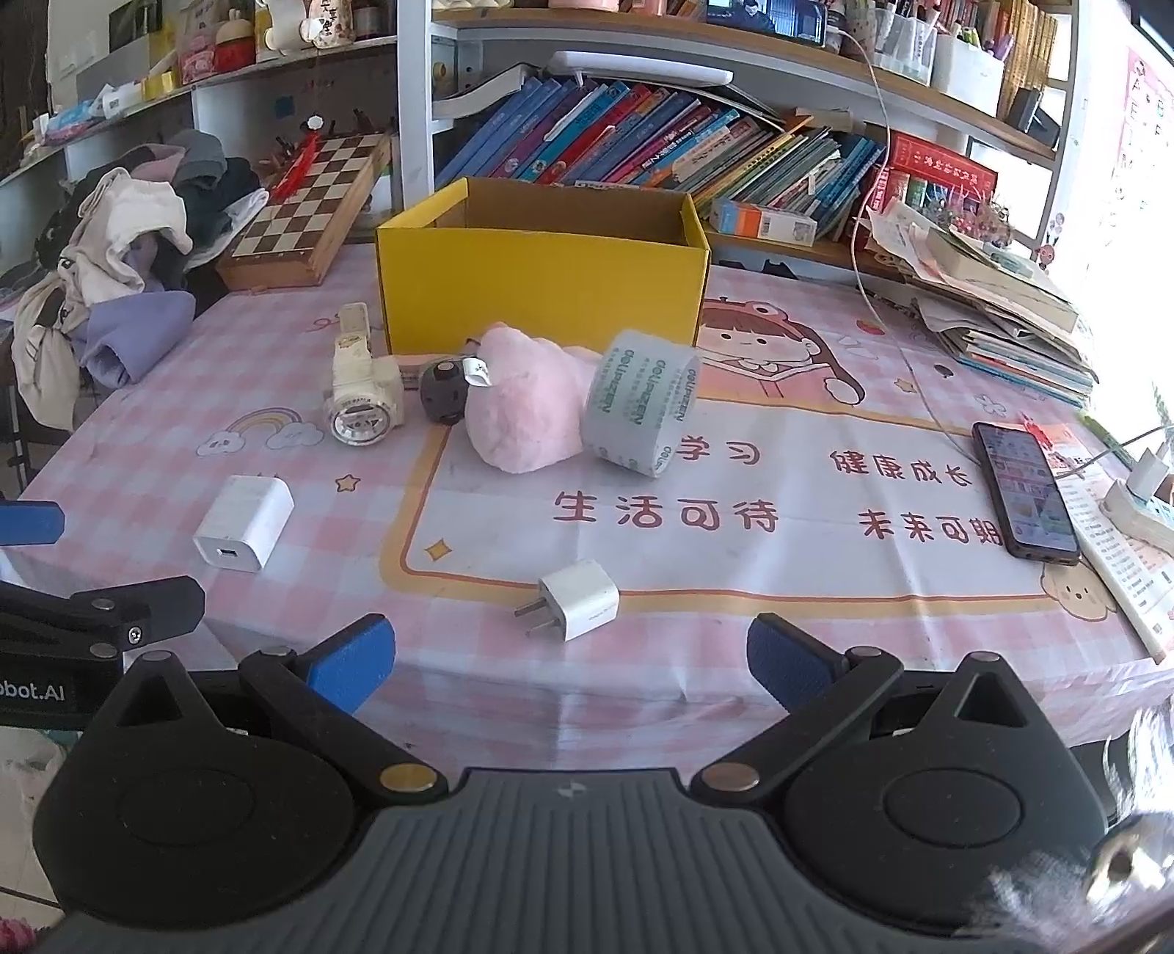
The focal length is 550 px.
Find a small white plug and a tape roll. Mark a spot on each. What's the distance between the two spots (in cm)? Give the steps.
Small white plug: at (577, 610), depth ≈ 23.7 cm
Tape roll: at (639, 412), depth ≈ 28.9 cm
Difference in the image plane ≈ 10.0 cm
Depth difference = 28.9 - 23.7 = 5.2 cm
Straight-line distance = sqrt(difference in the image plane^2 + depth difference^2) = sqrt(10.0^2 + 5.2^2) = 11.3 cm
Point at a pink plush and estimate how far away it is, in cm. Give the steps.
Location: (525, 412)
Edges: (514, 473), (541, 338)
Size in the image = sqrt((541 - 514)^2 + (473 - 338)^2) = 138 px
Actual size ≈ 7.9 cm
Depth = focal length * actual size / size in the image = 550 * 7.9 / 138 = 31.5 cm
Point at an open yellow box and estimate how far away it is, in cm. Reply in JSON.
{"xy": [544, 294], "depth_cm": 36.6}
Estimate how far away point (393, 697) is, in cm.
24.8
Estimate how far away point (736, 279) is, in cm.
62.9
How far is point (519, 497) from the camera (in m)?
0.320
